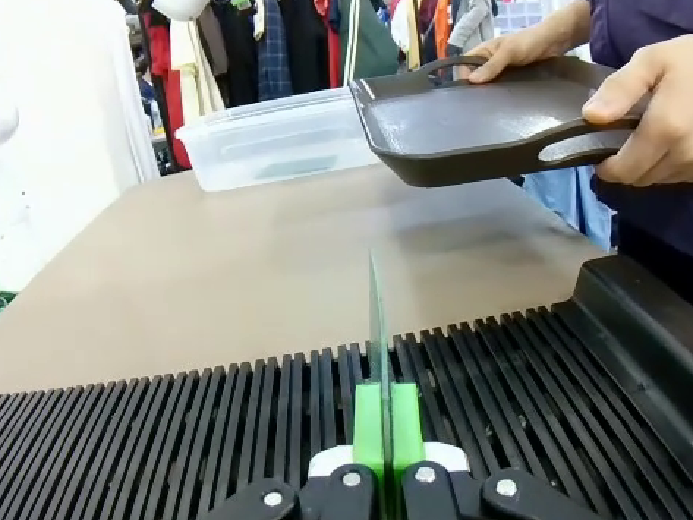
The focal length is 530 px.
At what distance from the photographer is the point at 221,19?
1817mm

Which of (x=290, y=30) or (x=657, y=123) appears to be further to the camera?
(x=290, y=30)

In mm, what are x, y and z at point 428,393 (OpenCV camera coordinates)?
(39, 64, 245)

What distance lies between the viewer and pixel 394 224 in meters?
0.519

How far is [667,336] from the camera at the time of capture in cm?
20.4

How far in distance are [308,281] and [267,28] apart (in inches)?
61.99

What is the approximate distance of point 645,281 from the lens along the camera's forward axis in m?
0.249

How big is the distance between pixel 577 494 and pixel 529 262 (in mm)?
246

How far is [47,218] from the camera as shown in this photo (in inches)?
72.80

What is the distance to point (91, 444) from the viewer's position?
9.50 inches

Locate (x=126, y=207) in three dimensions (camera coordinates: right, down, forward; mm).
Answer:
(-356, -85, 803)

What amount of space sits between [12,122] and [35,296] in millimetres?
529

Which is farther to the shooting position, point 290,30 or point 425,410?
point 290,30

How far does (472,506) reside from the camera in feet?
0.342

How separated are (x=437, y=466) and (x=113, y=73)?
2.185 m

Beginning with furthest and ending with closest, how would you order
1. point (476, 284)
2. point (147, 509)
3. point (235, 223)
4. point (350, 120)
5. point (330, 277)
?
point (350, 120) > point (235, 223) > point (330, 277) > point (476, 284) > point (147, 509)

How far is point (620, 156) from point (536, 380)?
154 mm

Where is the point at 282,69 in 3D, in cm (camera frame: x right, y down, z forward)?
(-23.6, -68.0, 180.3)

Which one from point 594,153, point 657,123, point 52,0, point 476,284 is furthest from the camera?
point 52,0

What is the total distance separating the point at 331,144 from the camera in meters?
0.740

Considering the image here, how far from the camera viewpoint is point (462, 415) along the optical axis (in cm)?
22.4

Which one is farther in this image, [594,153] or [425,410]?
[594,153]

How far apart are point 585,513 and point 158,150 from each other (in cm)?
282.2
